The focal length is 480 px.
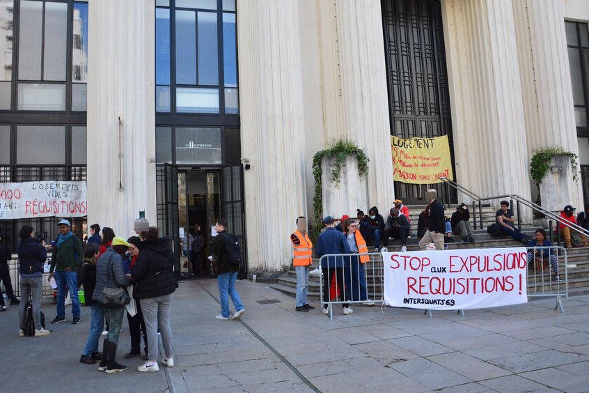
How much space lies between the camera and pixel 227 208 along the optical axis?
15778 mm

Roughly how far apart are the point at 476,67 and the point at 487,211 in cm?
550

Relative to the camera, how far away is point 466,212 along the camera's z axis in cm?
1346

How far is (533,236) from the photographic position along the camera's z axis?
14.5 meters

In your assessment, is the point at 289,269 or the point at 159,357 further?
the point at 289,269

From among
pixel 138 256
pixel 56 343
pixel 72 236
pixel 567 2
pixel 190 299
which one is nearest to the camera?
pixel 138 256

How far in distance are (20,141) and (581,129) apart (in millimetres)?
20790

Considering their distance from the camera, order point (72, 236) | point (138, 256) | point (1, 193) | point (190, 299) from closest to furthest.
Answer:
point (138, 256) < point (72, 236) < point (190, 299) < point (1, 193)

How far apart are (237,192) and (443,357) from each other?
10.5 meters

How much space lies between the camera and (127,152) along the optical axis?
13842 mm

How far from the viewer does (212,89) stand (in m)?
16.1

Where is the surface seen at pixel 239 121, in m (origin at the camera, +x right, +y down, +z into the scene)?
(-1.85, -2.50, 16.15)

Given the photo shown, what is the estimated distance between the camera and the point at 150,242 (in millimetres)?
6083

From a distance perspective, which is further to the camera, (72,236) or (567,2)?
(567,2)

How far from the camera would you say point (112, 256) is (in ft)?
20.0

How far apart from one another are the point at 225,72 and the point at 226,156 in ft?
9.45

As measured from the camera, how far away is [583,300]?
9722mm

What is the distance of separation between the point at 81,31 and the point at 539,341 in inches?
597

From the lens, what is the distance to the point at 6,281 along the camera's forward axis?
11382mm

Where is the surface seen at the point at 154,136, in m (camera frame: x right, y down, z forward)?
(-4.40, -1.87, 15.14)

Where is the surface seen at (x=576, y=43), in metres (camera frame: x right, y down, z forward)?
(11.83, -6.42, 20.42)

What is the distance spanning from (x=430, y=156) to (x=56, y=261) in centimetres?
1350

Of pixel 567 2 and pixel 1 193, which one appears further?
pixel 567 2
